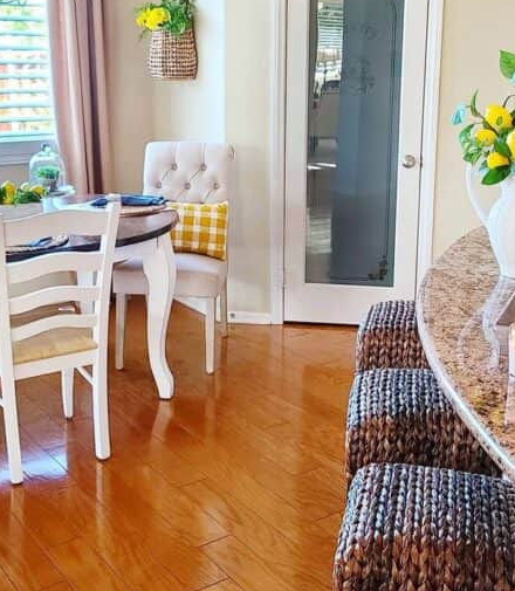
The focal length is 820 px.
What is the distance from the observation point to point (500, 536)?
4.62ft

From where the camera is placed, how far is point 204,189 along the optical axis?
4.35m

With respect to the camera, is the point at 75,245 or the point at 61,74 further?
the point at 61,74

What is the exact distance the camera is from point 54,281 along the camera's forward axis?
4976 mm

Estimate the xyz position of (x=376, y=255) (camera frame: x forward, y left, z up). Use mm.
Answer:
(4537, -658, 222)

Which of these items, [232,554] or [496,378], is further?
[232,554]

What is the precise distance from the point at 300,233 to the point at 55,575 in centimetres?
252

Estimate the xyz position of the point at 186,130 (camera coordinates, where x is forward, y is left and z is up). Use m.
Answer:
(4.85, 0.42, 0.98)

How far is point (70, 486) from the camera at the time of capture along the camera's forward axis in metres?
2.98

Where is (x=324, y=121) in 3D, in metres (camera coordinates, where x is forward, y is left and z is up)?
(4.39, -0.36, 0.94)

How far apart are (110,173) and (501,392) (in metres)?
3.87

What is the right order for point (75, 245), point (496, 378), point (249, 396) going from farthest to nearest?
point (249, 396) → point (75, 245) → point (496, 378)

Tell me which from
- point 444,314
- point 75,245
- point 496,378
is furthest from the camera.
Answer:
point 75,245

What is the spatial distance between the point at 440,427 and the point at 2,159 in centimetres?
357

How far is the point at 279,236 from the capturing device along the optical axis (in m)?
4.55

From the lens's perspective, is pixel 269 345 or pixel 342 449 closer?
pixel 342 449

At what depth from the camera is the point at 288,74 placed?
4.32 meters

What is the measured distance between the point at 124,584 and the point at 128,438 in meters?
0.95

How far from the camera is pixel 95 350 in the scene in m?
3.05

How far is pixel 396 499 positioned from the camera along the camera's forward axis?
1.49m

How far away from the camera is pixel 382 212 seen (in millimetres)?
4474

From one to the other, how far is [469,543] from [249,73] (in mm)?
3419

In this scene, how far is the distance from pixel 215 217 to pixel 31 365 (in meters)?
1.43
